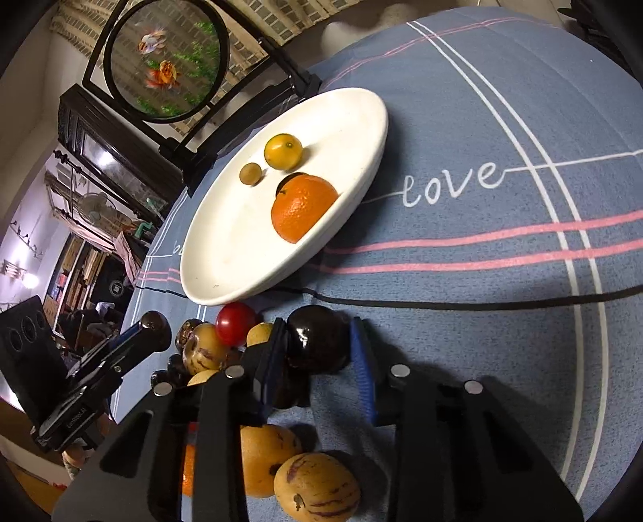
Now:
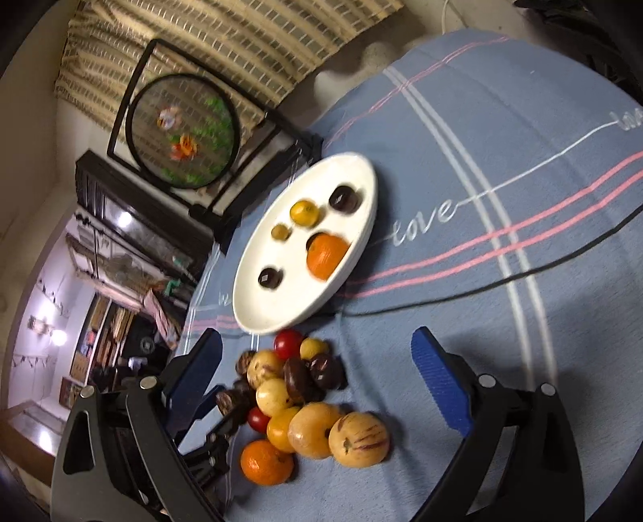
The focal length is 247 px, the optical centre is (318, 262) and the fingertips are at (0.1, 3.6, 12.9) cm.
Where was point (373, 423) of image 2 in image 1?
[340, 480]
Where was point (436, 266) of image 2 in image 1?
[467, 251]
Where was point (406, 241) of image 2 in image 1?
[422, 204]
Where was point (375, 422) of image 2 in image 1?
[345, 479]
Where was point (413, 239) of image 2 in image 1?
[435, 203]
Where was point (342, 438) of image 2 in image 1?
[293, 491]
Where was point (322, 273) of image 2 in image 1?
[293, 230]
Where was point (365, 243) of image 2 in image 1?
[361, 197]
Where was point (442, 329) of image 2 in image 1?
[467, 352]
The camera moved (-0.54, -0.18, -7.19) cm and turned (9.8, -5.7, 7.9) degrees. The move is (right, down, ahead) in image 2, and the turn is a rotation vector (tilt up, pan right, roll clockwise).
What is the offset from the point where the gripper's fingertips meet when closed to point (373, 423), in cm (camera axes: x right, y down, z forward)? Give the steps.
Match in image 1: (340, 480)
Lens distortion: too large to triangulate
Depth by eye ≈ 12.4 cm
Right of the camera ≈ 3.3 cm
Down from the camera ≈ 9.8 cm
Offset = (right, down, depth) - fingertips = (3.3, 9.8, 12.4) - (0.1, 3.6, 12.9) = (3.2, 6.2, -0.5) cm
Between the fingers? no
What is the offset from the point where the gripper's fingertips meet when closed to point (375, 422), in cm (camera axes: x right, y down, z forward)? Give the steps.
Match in image 1: (345, 479)
Lens distortion: too large to triangulate
Depth by eye ≈ 12.6 cm
Right of the camera ≈ 3.5 cm
Down from the camera ≈ 9.9 cm
Offset = (right, down, depth) - fingertips = (3.5, 9.9, 12.6) - (0.1, 3.6, 12.9) = (3.4, 6.3, -0.3) cm
Between the fingers? no
